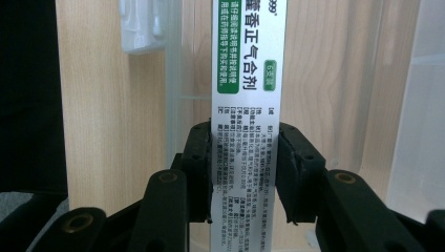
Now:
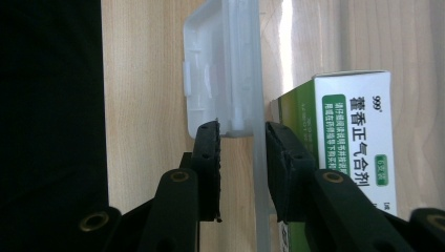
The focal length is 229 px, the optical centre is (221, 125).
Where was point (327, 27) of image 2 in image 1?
out of view
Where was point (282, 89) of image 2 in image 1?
hidden
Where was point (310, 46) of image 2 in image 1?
out of view
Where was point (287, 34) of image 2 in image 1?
out of view
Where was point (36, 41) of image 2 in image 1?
out of view
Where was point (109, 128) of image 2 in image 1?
[61, 48]
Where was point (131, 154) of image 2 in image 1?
[83, 74]
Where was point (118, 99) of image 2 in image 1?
[69, 20]
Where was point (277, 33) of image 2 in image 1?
out of view
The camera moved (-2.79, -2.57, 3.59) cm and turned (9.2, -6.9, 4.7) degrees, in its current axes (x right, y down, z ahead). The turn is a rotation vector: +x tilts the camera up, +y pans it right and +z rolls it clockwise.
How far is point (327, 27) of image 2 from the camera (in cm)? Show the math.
In image 1: out of view, so can't triangulate
Estimated depth ≈ 17.9 cm
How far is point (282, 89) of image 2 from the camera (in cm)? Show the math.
In image 1: hidden, so can't triangulate
Estimated depth ≈ 18.0 cm
